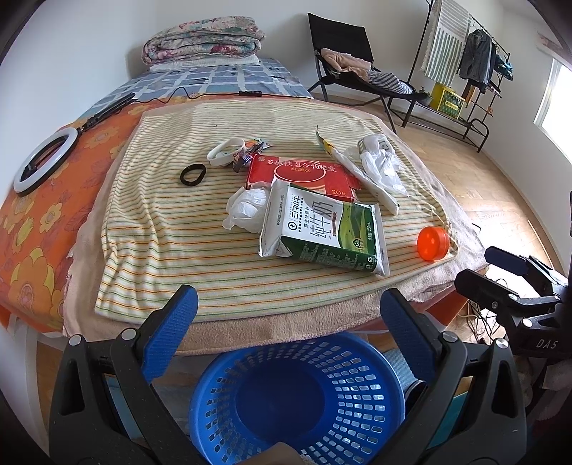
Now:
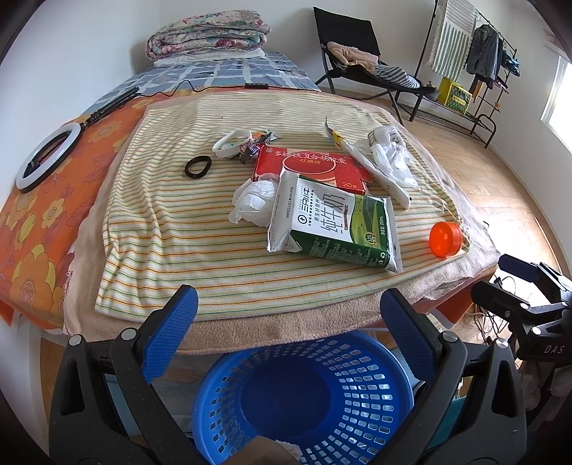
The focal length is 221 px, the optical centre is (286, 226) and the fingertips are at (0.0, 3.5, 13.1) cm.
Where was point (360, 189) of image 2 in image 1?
[349, 196]
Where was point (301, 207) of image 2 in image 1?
[291, 214]
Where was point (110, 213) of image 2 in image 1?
[108, 219]
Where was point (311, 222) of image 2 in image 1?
[301, 228]
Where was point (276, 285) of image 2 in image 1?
[268, 289]
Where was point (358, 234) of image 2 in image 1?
[345, 240]
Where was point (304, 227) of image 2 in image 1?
[294, 233]
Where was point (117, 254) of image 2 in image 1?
[115, 258]
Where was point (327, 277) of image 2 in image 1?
[317, 281]
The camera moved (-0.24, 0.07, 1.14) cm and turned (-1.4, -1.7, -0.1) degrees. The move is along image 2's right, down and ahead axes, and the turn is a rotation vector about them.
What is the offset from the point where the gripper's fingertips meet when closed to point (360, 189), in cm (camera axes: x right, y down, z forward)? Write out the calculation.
Match in image 1: (349, 196)
Lens distortion: small
With the camera's turn undone = (349, 196) rotated by (1.4, 1.7, 0.1) degrees = (356, 190)
Disparity in x = 356 - 360 = -4 px, too small to triangulate
Depth by eye ~ 26.2 cm
Right of the camera ~ 9.2 cm
Down from the camera ~ -4.6 cm
Offset = (right, down, depth) - fingertips = (9.2, -4.6, 26.2) - (0.0, 3.5, 13.1) = (9.2, -8.1, 13.1) cm
Would the fingertips close on that exact spot? no
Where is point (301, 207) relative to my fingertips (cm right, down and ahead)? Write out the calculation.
Match in image 1: (291, 214)
Lens distortion: small
With the camera's turn undone = (291, 214) rotated by (1.4, 1.7, 0.1) degrees = (298, 209)
Disparity in x = 298 - 301 = -3 px, too small to triangulate
Depth by eye ~ 20.8 cm
Right of the camera = (x - centre x) * depth / focal length = (301 - 286) * 20.8 / 221 = 1.4 cm
Down from the camera = (y - centre y) * depth / focal length = (207 - 226) * 20.8 / 221 = -1.8 cm
Offset = (right, down, depth) - fingertips = (1.4, -1.8, 20.8) - (0.0, 3.5, 13.1) = (1.4, -5.3, 7.7) cm
Would the fingertips close on that exact spot? no
